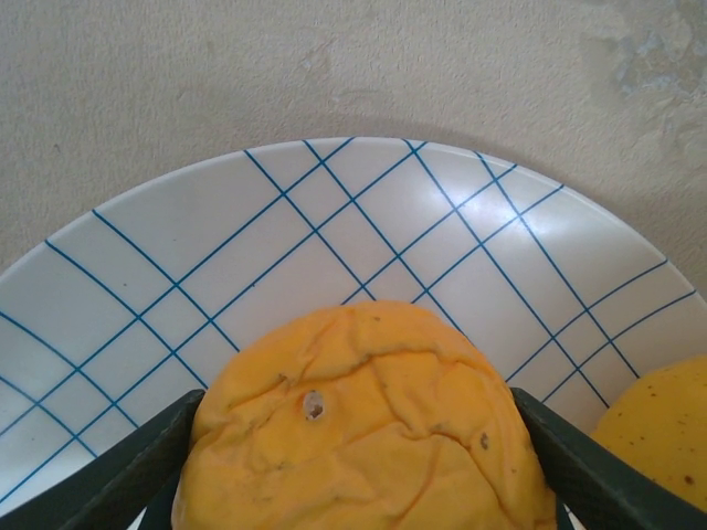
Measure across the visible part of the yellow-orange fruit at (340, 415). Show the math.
True size ≈ 6.2 cm
Endpoints: (197, 415), (518, 415)
Apparent size = 518 - 197 = 321 px
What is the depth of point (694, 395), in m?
0.089
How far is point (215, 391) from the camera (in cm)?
8.3
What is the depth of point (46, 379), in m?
0.104
